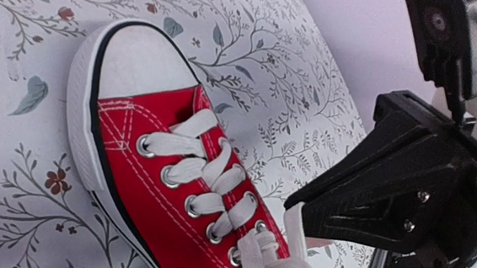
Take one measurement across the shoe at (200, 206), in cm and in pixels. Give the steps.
Physical size ≈ 6.7 cm
Endpoints: (135, 250), (246, 176)
Apparent size = √((246 − 135)² + (250 − 176)²) = 133 px
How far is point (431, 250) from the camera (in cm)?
12.2
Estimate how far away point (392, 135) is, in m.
0.121
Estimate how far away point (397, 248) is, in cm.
13.2
